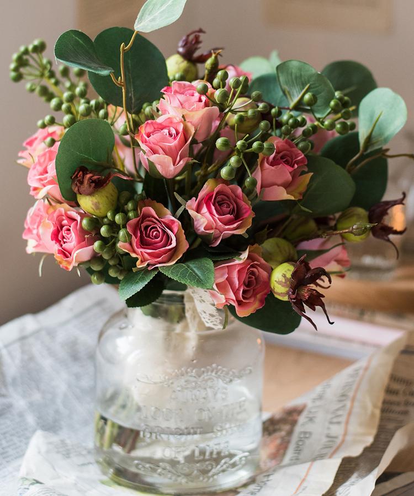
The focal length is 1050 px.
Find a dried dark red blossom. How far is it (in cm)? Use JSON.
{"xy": [306, 289], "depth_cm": 64.8}
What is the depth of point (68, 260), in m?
0.677
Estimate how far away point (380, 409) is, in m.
0.861
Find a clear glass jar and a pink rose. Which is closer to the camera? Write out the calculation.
Clear glass jar: pixel (178, 400), depth ≈ 75.6 cm
Pink rose: pixel (242, 282), depth ≈ 67.2 cm
Depths: 67.2 < 75.6
Closer to the camera: pink rose
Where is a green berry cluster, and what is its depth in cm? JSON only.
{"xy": [111, 238], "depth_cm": 69.6}
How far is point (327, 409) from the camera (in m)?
0.868
